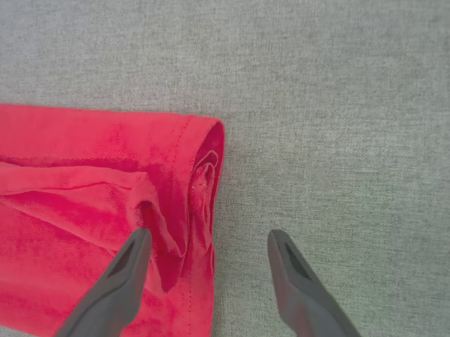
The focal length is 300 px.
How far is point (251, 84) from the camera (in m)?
0.149
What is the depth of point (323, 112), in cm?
13.9
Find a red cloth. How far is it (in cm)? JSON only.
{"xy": [22, 187], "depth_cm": 15.4}
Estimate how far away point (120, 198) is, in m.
0.136
